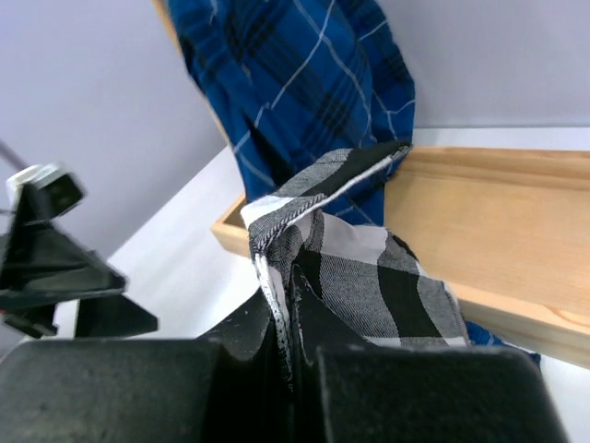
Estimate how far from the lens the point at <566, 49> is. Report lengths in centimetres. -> 48.4 cm.
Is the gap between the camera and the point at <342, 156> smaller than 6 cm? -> No.
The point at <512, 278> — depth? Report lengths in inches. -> 14.8 in.
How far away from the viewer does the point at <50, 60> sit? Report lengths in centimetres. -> 64.7 cm.
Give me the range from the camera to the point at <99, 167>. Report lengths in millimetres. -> 740 mm.
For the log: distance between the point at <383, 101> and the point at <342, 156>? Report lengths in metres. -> 0.460 m.
